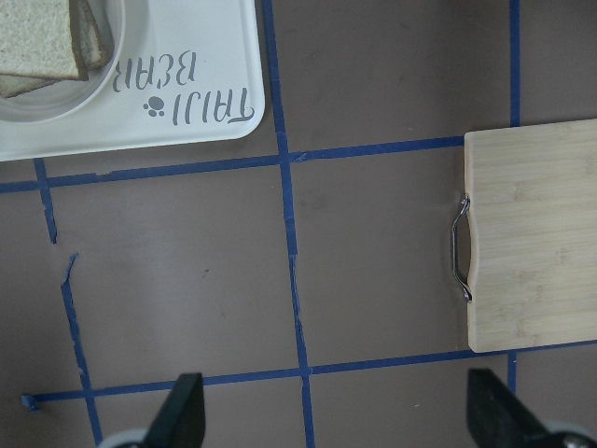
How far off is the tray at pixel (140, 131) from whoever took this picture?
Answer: 42.2 cm
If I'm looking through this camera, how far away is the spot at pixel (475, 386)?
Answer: 13.9 cm
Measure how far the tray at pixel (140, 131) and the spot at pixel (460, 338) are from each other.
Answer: 40.5 cm
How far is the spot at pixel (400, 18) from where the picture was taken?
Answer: 41.1 cm
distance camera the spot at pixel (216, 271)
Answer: 45.7 cm
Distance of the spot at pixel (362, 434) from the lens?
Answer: 50.3 cm
